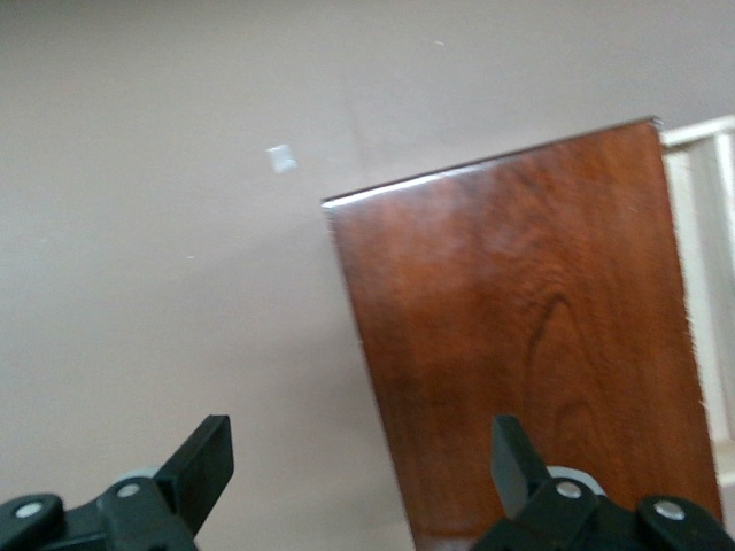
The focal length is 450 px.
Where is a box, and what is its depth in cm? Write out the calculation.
Location: (530, 333)
Edge pixels: (376, 395), (686, 318)
Size in the image = √((686 - 376)² + (395 - 318)²) = 319 px
Physical size ≈ 24.9 cm
Depth = focal length · physical size / size in the image = 450 · 24.9 / 319 = 35.1 cm
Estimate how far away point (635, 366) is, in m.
0.349
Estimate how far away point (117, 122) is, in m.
0.530
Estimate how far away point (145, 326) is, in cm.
56.1
